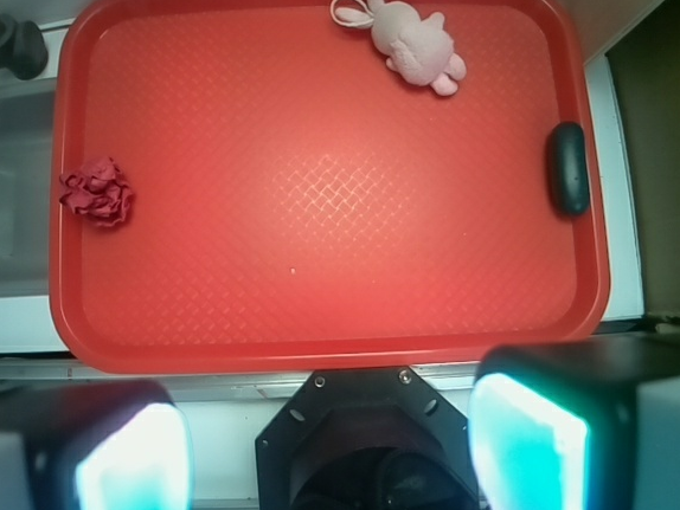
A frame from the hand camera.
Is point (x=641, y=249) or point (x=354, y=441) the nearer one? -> Point (x=354, y=441)
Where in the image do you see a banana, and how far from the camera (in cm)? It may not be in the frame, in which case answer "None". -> None
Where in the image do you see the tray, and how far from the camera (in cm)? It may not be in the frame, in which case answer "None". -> (x=328, y=333), 28.2 cm
